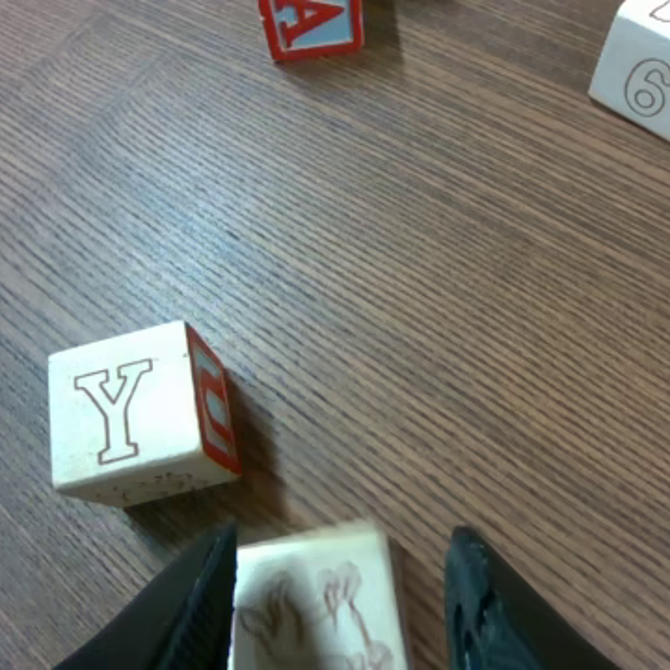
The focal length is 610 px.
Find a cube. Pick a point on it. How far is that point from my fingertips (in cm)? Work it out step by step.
Where the fingertips would meet: pixel (338, 555), depth ≈ 9.5 cm
Cube: pixel (142, 436), depth ≈ 11.8 cm
Forward = object depth - fingertip depth = 11.8 - 9.5 = 2.3 cm
Right of the fingertips ≈ -3.8 cm
Down from the fingertips ≈ -1.5 cm
Total distance = sqrt(forward^2 + right^2 + down^2) = sqrt(2.3^2 + (-3.8)^2 + (-1.5)^2) = 4.7 cm
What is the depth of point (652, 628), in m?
0.122
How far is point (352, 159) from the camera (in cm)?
17.6
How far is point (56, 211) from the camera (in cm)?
18.0
